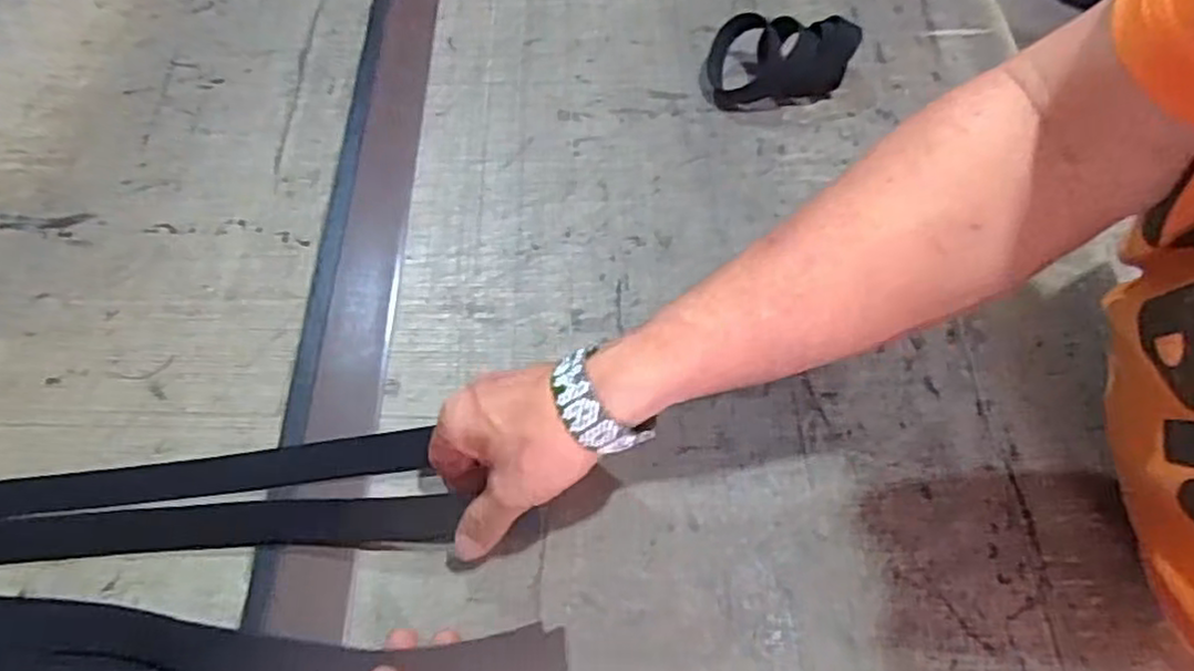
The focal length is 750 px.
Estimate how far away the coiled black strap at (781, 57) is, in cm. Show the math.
Edges: (703, 63), (850, 63)
Real span ≈ 12.0 cm
Span in pixels = 850 − 703 = 147 px
Distance = focal length × real span / span in pixels = 750 × 12.0 / 147 = 61.2 cm
